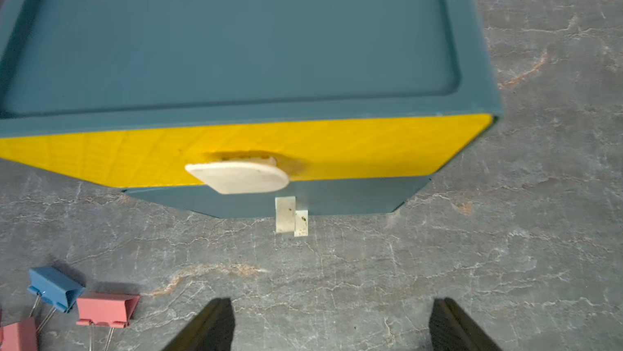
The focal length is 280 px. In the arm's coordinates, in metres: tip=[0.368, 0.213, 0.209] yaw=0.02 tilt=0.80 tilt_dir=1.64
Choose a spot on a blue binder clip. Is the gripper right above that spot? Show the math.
Blue binder clip: at (55, 290)
Where the gripper would land: (339, 281)
Error right in the image ≈ -0.283 m
Error up in the image ≈ -0.011 m
Image right, in the arm's axes = (cos(yaw), sin(yaw)) = (cos(0.02), sin(0.02)) = (1.000, 0.020)
Image up, in the arm's axes = (-sin(yaw), cos(yaw)) = (-0.020, 1.000)
Move = error right × image right + error up × image up = -0.283 × (1.000, 0.020) + (-0.011) × (-0.020, 1.000) = (-0.283, -0.017) m
New position = tip + move = (0.368, 0.213) + (-0.283, -0.017) = (0.085, 0.196) m
Distance to move = √((-0.283)² + (-0.017)²) = 0.284 m
Lined up (within 0.02 m)? 0.284 ≥ 0.02, so no
